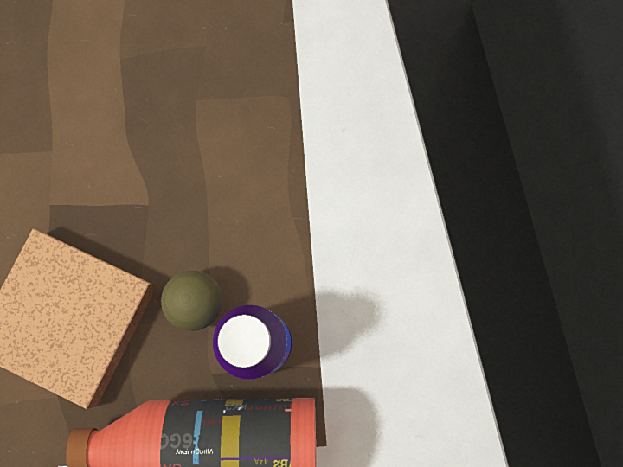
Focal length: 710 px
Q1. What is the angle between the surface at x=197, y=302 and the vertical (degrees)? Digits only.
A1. 67

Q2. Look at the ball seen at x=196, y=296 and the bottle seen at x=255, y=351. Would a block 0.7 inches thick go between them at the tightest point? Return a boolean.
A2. False

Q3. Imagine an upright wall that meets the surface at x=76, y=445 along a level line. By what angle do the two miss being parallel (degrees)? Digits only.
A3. 70

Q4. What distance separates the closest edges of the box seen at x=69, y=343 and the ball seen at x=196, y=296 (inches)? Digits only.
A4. 0.4

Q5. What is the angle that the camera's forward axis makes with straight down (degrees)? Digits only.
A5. 10

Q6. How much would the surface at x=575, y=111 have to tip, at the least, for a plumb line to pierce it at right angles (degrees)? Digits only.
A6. 90

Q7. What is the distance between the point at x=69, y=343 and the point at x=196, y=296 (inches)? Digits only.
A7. 3.9

